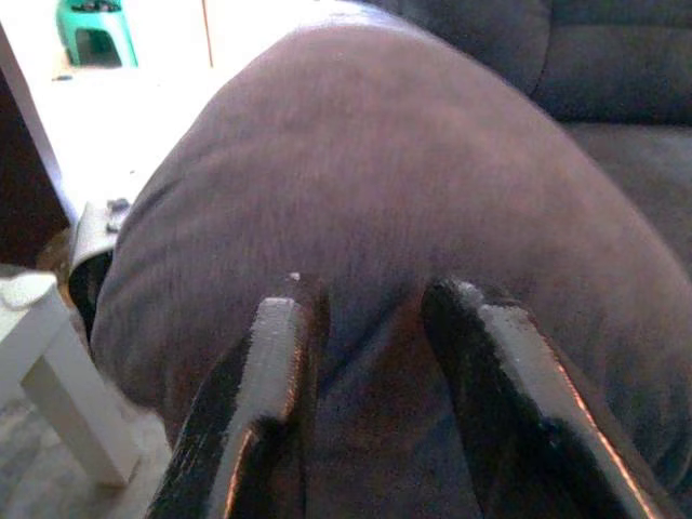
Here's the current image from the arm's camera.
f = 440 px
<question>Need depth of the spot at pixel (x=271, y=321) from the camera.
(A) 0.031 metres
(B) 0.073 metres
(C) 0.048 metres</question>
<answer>B</answer>
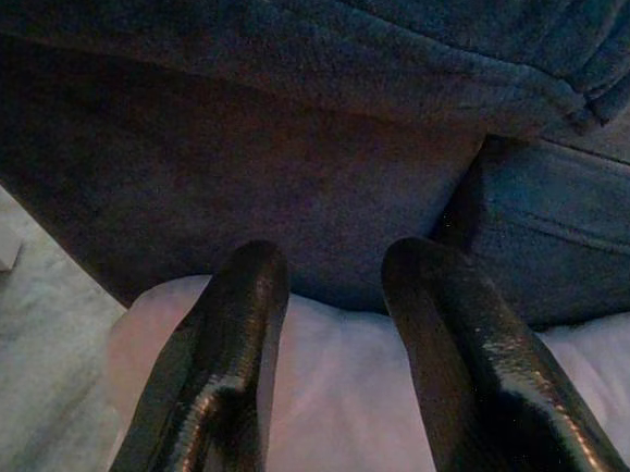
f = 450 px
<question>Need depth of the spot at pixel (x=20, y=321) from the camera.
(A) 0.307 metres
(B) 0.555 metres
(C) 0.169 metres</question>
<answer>B</answer>
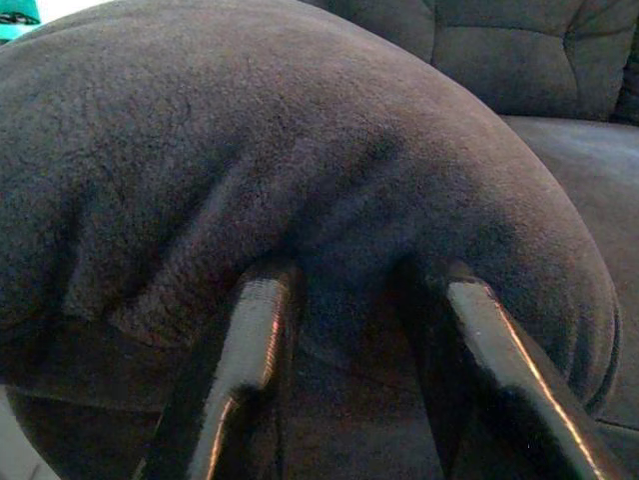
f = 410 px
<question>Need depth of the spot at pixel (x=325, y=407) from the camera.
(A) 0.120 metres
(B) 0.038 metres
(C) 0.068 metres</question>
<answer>A</answer>
